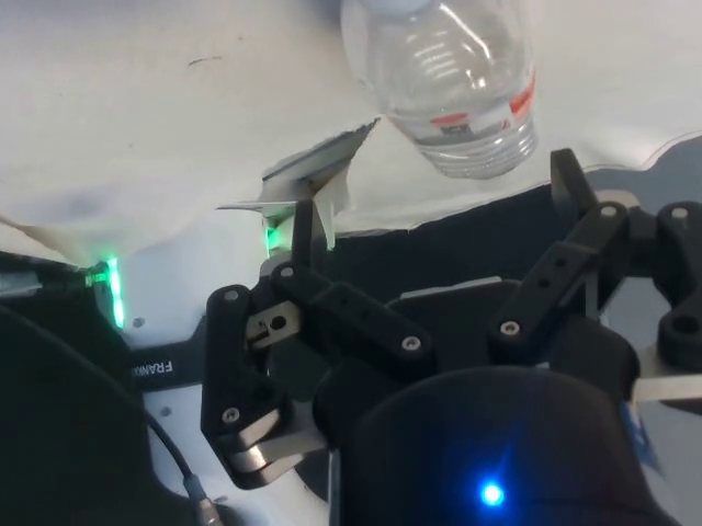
Of point <133, 98> and the red-and-white label at pixel <497, 116>, which has the smaller depth? The red-and-white label at pixel <497, 116>
Of point <136, 323> and point <468, 56>, which has the smaller depth? Point <468, 56>
Of point <149, 339> and point <466, 18>, which has the smaller depth? Point <466, 18>
Of point <476, 153> and point <265, 503>, which has the smaller depth? Point <476, 153>
Distance from the red-and-white label at pixel <497, 116> to point <133, 98>? [millimetres] No need to be exact. Around 184 mm
